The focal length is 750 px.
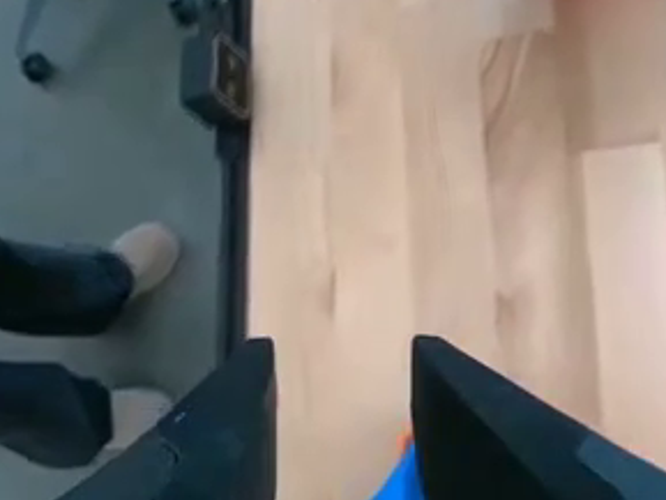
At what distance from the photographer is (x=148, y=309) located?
1.43m

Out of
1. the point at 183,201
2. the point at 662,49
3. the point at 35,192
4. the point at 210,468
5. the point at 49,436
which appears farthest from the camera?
the point at 35,192

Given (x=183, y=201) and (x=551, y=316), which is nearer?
(x=551, y=316)

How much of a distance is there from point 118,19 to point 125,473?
171.8 cm

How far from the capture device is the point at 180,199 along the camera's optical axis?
1475 mm

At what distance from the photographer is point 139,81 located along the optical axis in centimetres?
157.2

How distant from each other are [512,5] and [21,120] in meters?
1.45

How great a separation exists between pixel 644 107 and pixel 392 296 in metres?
0.17

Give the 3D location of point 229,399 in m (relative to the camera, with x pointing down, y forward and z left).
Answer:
(0.016, 0.082, 0.012)

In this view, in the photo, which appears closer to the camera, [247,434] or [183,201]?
[247,434]

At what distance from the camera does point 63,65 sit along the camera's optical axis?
1648 mm

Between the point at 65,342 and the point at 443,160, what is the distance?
47.73 inches

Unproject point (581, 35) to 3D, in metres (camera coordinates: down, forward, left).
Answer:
(-0.124, 0.441, -0.143)

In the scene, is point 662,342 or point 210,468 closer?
point 210,468

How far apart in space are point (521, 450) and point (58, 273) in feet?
4.01

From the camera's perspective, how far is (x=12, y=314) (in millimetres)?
1131

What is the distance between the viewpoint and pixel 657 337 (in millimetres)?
391

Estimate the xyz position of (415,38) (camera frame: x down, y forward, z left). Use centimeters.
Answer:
(-13.3, 47.3, -5.1)

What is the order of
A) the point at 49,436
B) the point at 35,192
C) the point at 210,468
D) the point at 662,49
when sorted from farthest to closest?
the point at 35,192, the point at 49,436, the point at 662,49, the point at 210,468

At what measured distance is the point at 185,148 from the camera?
149.9cm

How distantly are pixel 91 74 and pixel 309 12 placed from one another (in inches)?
49.34

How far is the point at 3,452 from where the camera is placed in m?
1.46

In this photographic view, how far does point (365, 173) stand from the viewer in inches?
18.16
